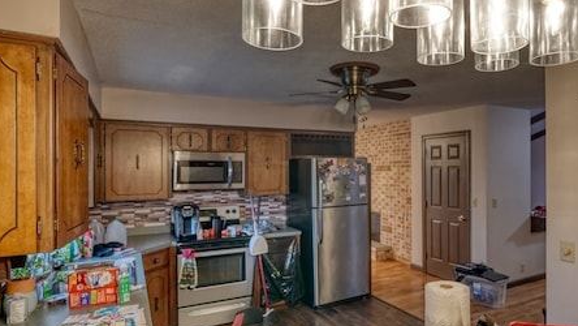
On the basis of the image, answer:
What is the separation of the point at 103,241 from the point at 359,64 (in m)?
2.78

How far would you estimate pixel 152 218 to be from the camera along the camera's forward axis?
4.18 metres

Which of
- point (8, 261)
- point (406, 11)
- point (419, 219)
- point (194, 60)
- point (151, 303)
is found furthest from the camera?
point (419, 219)

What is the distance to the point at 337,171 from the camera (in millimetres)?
4120

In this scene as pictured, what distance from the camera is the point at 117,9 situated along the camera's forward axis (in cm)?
198

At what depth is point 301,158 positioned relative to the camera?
433 cm

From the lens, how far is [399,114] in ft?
16.8

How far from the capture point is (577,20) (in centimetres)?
86

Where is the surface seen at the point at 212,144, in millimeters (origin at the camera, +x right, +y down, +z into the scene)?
(-813, -204, 4187)

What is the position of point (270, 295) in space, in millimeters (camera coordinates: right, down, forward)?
(-180, 1389, 3878)

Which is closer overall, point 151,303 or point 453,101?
point 151,303

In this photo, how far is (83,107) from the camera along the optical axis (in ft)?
6.94

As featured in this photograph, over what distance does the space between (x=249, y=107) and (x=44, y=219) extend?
9.71ft

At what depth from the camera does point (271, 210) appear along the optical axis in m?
4.68

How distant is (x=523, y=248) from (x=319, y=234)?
9.38 ft

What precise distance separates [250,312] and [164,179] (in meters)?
1.62

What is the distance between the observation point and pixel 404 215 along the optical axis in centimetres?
575

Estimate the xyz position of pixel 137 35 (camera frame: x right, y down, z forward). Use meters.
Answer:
(-0.89, -0.76, 2.36)

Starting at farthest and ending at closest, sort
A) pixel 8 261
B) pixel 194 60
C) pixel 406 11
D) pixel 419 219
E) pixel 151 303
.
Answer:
pixel 419 219
pixel 151 303
pixel 194 60
pixel 8 261
pixel 406 11

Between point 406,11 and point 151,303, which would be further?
point 151,303

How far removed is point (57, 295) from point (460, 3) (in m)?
2.46

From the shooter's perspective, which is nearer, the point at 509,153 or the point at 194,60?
the point at 194,60

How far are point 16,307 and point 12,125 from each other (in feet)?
2.94
